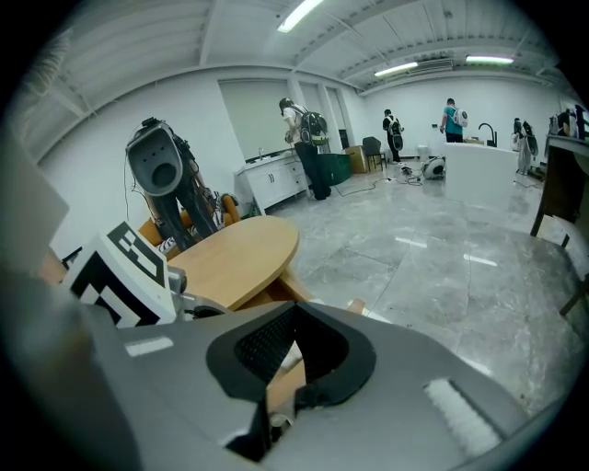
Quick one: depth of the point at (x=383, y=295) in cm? 53.5
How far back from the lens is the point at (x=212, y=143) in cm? 159.5
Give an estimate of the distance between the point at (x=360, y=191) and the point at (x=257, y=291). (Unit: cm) 192.8
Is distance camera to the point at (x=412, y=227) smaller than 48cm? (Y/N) N
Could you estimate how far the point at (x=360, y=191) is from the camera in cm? 175.7
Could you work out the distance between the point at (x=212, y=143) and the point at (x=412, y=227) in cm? 249.7
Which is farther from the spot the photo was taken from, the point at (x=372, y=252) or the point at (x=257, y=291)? point at (x=372, y=252)
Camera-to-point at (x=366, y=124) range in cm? 318.8
